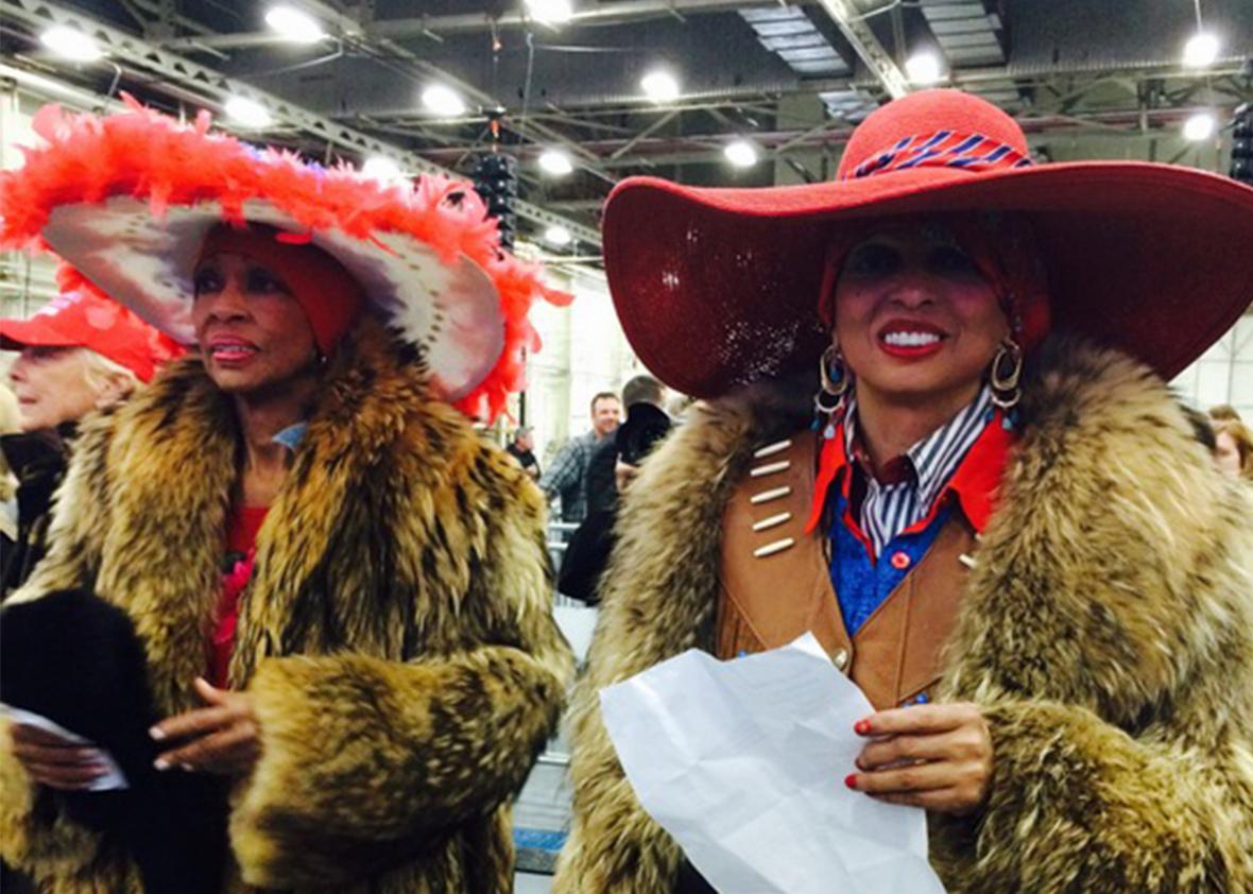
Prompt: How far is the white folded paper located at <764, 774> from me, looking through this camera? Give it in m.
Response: 1.262 m

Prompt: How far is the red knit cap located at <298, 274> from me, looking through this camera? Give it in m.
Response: 1.717 m

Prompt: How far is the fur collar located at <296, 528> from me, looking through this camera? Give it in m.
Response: 1.621 m

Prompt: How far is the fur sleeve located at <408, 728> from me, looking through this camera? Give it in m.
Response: 1.559 m

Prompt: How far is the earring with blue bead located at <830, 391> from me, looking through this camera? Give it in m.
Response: 1.497 m

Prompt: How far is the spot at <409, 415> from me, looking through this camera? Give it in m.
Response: 1.694 m

